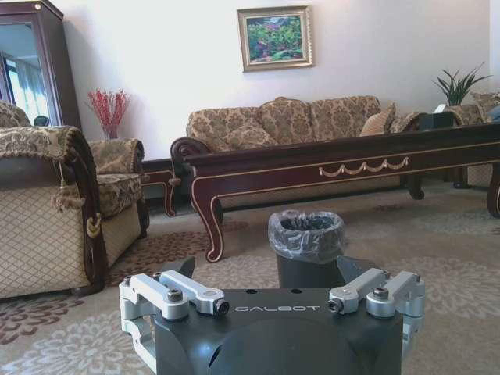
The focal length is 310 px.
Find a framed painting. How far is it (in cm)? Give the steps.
Position in the image: (275, 37)
Endpoints: (239, 40), (312, 35)
Size in pixels = √((312 - 239)² + (40 - 35)²) = 73 px
Actual size ≈ 81.2 cm
Depth = focal length · actual size / size in pixels = 310 · 81.2 / 73 = 344.8 cm
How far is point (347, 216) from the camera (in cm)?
204.3
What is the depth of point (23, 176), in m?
1.037
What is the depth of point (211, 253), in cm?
147.3
